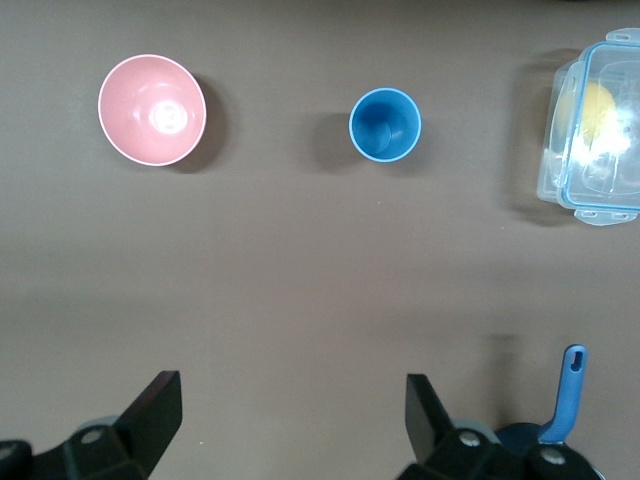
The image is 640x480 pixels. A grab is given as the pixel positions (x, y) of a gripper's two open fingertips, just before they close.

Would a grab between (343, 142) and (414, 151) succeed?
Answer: Yes

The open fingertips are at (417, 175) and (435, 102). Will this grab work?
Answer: No

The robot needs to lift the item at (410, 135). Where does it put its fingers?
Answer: [[357, 162], [370, 87]]

